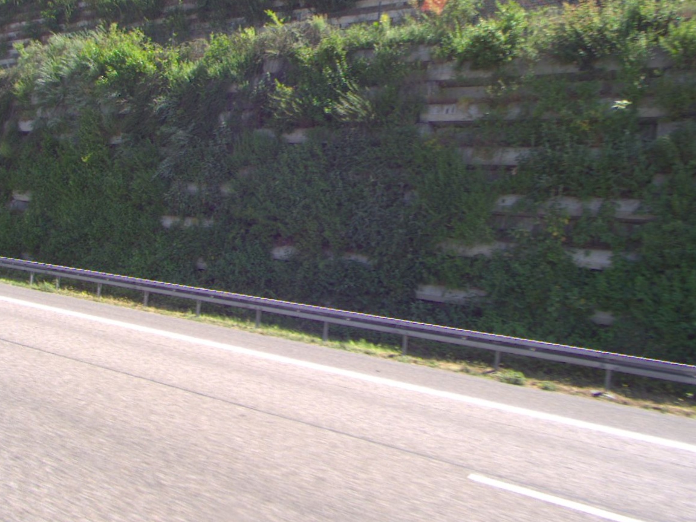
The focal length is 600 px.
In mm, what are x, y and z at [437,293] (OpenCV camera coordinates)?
(2360, 838, 16341)

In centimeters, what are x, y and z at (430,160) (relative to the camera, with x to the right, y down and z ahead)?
(226, -270, 1712)

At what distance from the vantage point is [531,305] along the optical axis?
49.5 feet

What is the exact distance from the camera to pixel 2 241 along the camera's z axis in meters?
23.8

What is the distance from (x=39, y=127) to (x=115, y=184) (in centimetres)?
657

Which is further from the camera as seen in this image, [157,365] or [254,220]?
[254,220]

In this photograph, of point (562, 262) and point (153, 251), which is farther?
point (153, 251)

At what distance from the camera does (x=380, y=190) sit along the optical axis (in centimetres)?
1725

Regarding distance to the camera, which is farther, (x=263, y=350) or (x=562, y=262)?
(x=562, y=262)

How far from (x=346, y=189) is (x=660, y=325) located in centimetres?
862

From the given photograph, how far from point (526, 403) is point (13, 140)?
25037mm

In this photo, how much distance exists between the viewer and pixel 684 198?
1432 cm

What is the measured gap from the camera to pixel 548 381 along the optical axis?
42.8 ft

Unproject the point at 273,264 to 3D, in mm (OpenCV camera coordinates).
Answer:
(-2343, 92, 18272)

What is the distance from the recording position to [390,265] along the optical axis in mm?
16687

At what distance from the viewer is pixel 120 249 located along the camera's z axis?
69.2ft

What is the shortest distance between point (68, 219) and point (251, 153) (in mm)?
8365

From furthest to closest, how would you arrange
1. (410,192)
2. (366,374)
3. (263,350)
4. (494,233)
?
(410,192)
(494,233)
(263,350)
(366,374)

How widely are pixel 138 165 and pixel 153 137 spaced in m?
1.22

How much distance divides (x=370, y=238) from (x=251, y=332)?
4.64 m

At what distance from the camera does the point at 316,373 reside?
957cm

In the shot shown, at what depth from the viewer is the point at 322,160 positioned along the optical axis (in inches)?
723

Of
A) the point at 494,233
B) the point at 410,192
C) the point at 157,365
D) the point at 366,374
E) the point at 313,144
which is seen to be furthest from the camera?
the point at 313,144
